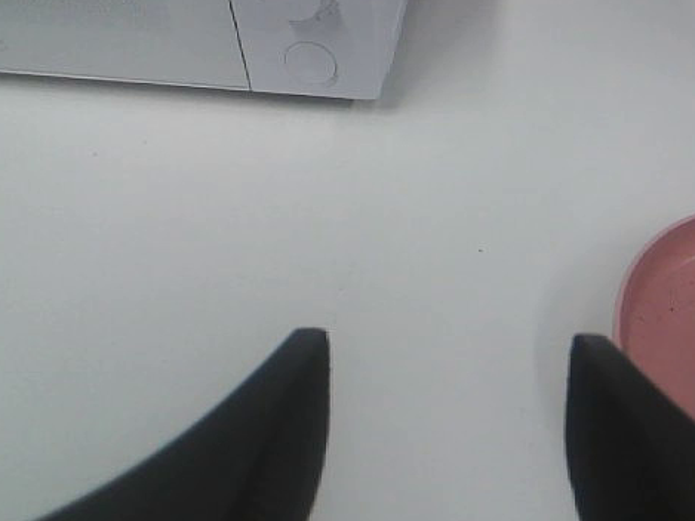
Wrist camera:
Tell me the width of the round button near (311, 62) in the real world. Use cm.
Something like 3cm.
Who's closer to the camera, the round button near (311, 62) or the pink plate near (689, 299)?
Looks like the pink plate.
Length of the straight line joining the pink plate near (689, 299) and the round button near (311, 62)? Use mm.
Estimated: 283mm.
